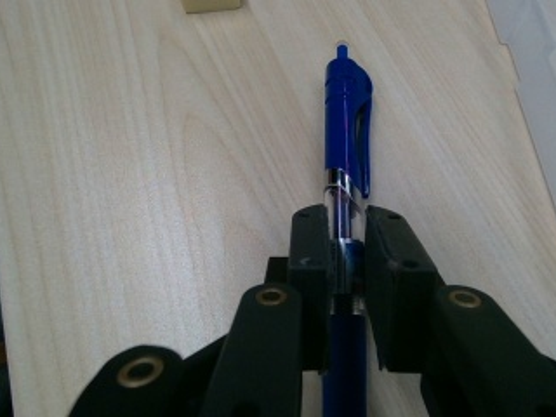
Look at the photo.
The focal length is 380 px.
**As seen in the photo, which lies farther from the camera: the spot at (129,122) or the blue pen located at (344,131)?**
the spot at (129,122)

**How far back from the lens is the spot at (402,223)? Use m.**
around 0.083 m

**Distance from the blue pen located at (344,131) to the spot at (529,181)? Use m.**
around 0.070 m

**What's the z-distance of the spot at (529,181) from the camera? Use m.**
around 0.119 m

